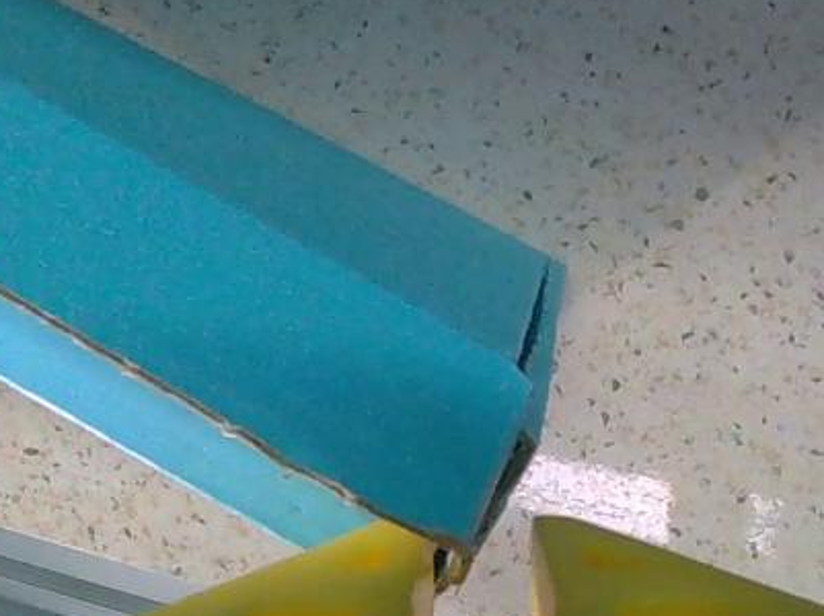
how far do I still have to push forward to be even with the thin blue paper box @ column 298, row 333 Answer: about 0.4 inches
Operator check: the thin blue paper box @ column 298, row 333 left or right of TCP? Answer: left
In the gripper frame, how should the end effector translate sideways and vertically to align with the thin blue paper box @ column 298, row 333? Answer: left 0.8 inches, then up 1.0 inches
